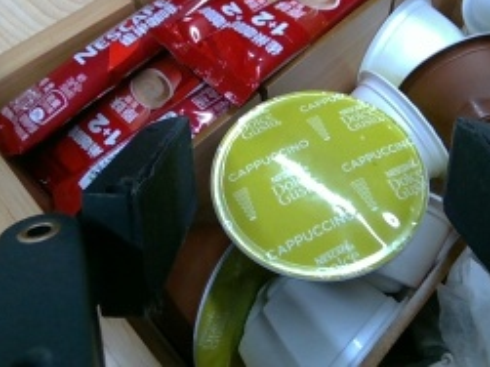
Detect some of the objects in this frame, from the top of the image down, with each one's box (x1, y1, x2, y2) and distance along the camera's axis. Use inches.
red coffee stick packet: [25, 53, 203, 213]; 6.1 in
red coffee stick packet: [29, 82, 232, 215]; 5.1 in

